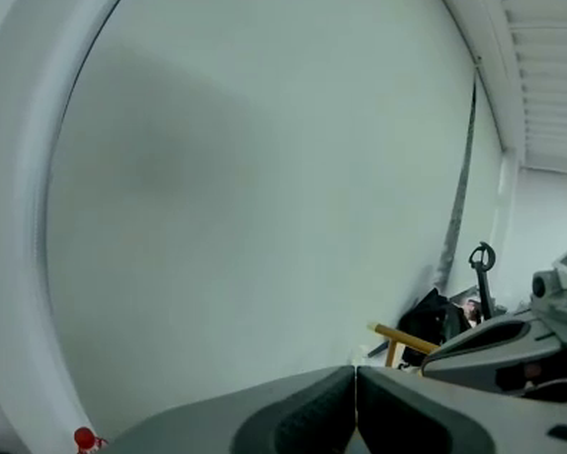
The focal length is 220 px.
> please estimate depth for the spot at (x=397, y=291)
[cm]
86.5 centimetres
> Range to the spot at (x=527, y=259)? [cm]
194.8 centimetres
> What's the spatial distance between the spot at (x=390, y=155) and the spot at (x=520, y=292)? [cm]
367.3 centimetres
> How far back from the lens is the spot at (x=196, y=121)? [cm]
38.5 centimetres
> The spot at (x=259, y=105) is it farther from camera than the spot at (x=539, y=138)?
no
> Which is closest to the camera between the spot at (x=520, y=292) and the spot at (x=390, y=155)?
the spot at (x=390, y=155)
> Estimate the true distance between the spot at (x=196, y=121) and the spot at (x=397, y=291). [cm]
95.9 centimetres
> need distance the spot at (x=527, y=259) to the spot at (x=539, y=138)
[cm]
195.1 centimetres
